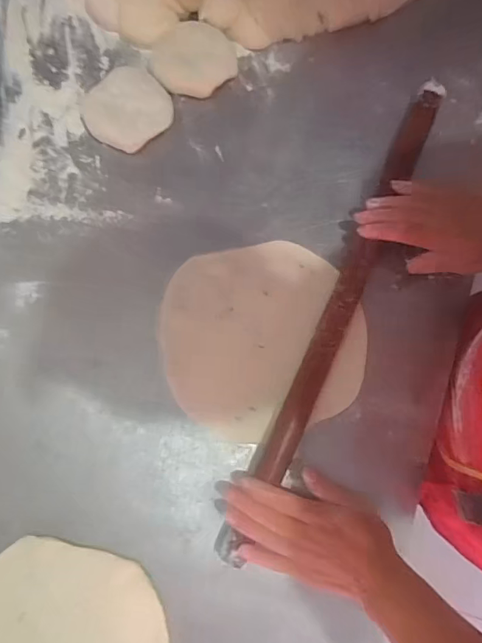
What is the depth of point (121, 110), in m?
0.506
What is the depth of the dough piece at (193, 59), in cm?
54.9
